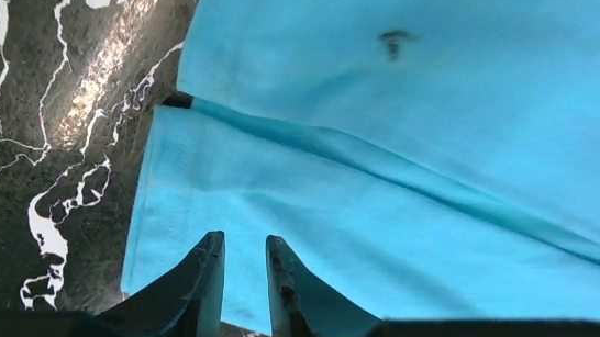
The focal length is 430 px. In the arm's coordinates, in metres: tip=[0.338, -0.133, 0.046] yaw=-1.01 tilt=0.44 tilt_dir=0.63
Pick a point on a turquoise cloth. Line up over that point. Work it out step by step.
Turquoise cloth: at (393, 80)
Going straight down, the gripper lands at: (248, 206)
Error right in the picture ~ 0.053 m
Error up in the picture ~ 0.052 m
Picture right, in the arm's axes = (cos(yaw), sin(yaw)) = (cos(-1.01), sin(-1.01)) = (0.532, -0.847)
Picture up, in the arm's axes = (-sin(yaw), cos(yaw)) = (0.847, 0.532)
Move = error right * picture right + error up * picture up = 0.053 * (0.532, -0.847) + 0.052 * (0.847, 0.532) = (0.072, -0.017) m
Goal = tip + move = (0.338, -0.133) + (0.072, -0.017) = (0.410, -0.150) m
Length of the move = sqrt(0.072**2 + (-0.017)**2) = 0.074 m
Lined up before moving (within 0.02 m)? 0.074 >= 0.02, so no
